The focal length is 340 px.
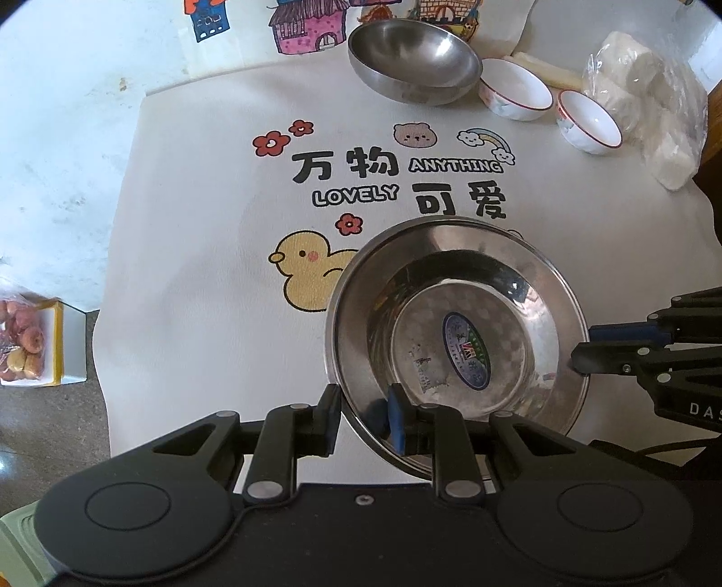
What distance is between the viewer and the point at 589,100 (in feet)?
0.920

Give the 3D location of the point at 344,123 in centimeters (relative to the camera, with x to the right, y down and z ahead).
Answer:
(-1.8, -17.1, 27.5)

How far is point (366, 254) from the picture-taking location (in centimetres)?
18.7

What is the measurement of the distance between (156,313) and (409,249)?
0.609 feet

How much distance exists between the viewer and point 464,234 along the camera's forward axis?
0.196m

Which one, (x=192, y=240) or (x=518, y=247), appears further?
(x=192, y=240)

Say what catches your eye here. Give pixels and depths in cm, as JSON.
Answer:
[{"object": "shiny round stainless-steel plate", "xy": [456, 334], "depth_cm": 19.6}, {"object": "grey steel mixing bowl", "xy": [413, 61], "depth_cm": 27.1}, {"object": "white printed tablecloth", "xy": [203, 235], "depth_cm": 23.6}]

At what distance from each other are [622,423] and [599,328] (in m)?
0.124

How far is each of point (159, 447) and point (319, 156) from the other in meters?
0.254

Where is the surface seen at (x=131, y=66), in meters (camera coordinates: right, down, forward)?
(-0.257, -0.269, 0.228)

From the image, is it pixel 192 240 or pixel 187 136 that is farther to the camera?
pixel 187 136

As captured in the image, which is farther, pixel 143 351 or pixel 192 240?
pixel 192 240

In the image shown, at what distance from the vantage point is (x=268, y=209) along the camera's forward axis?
0.246 meters

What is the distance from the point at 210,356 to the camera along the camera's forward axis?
212 mm

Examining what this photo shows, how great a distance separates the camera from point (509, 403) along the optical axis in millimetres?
183

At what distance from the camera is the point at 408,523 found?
0.051 meters

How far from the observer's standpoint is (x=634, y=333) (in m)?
0.148

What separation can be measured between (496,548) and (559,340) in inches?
6.82
